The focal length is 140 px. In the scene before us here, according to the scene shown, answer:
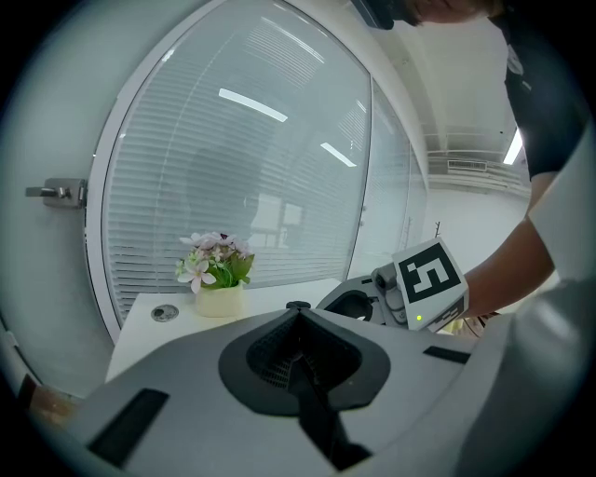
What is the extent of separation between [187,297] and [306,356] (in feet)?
1.28

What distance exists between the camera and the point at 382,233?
104.9 cm

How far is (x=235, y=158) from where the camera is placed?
369 millimetres

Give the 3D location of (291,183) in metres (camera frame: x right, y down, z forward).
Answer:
(-0.023, -0.211, 0.499)

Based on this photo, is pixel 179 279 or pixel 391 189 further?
pixel 391 189

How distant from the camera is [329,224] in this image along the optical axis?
25.97 inches

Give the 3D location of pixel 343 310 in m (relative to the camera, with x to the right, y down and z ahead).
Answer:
(0.069, 0.104, 0.193)

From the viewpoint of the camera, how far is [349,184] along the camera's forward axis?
69.6 cm

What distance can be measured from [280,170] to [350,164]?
1.417ft

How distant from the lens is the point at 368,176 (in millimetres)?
781

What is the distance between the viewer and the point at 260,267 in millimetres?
492

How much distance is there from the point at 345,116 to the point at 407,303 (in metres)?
0.89

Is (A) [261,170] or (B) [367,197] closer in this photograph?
(A) [261,170]

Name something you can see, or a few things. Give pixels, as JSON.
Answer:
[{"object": "big curved glass wall", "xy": [233, 158]}]

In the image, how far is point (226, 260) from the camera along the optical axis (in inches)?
12.53

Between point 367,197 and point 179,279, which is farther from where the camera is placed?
point 367,197

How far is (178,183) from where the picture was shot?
0.30 meters

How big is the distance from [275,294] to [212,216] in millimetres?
322
